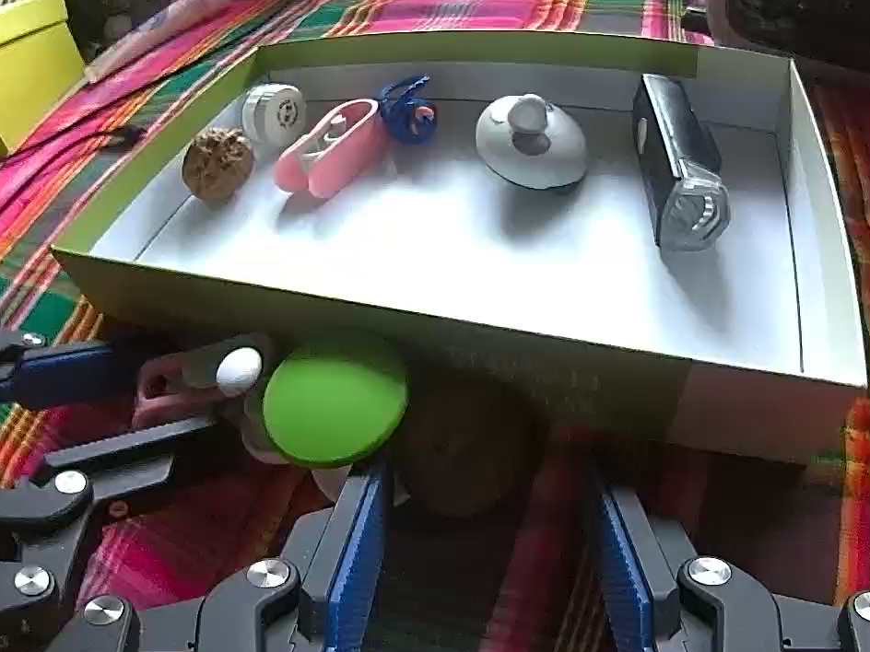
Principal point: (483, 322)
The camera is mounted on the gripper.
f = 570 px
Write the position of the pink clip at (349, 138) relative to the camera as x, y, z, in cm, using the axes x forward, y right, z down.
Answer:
(20.1, -4.9, -6.9)
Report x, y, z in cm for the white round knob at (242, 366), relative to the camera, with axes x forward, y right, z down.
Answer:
(12.3, -5.5, 1.0)
